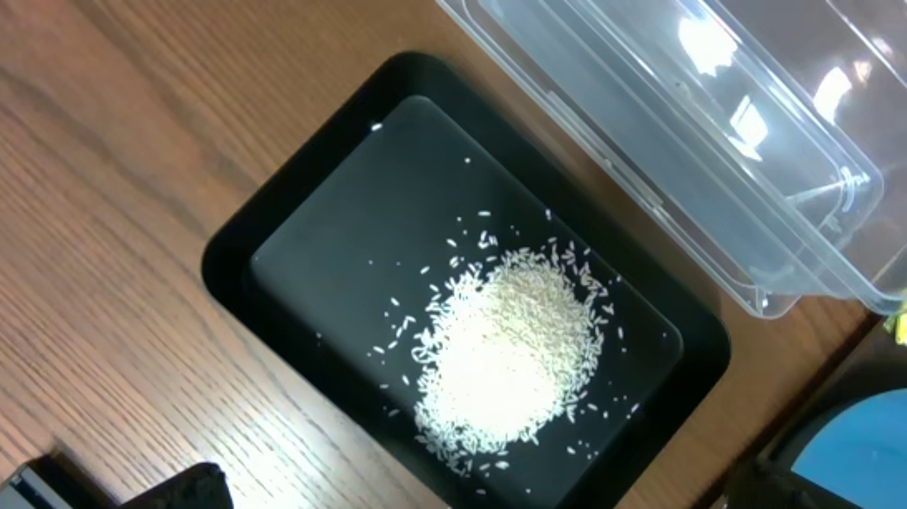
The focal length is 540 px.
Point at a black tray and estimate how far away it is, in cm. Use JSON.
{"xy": [415, 163], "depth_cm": 34.8}
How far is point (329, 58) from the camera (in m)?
0.35
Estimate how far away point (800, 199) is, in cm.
37.1
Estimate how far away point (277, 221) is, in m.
0.34
